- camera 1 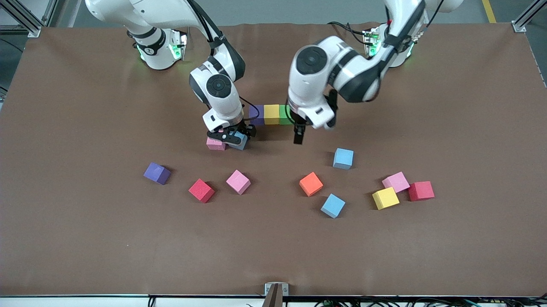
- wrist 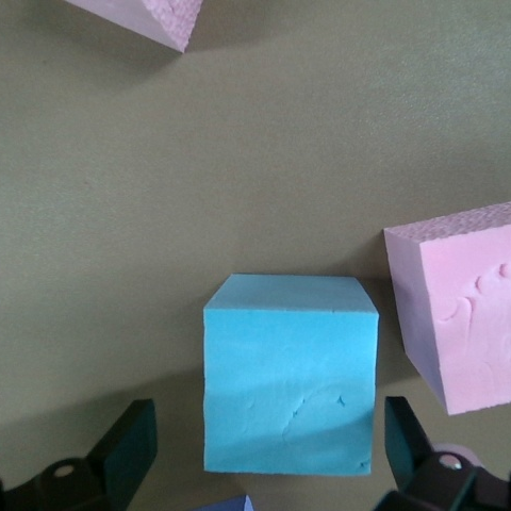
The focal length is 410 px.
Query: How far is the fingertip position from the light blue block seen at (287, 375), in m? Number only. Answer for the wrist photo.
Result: 0.031
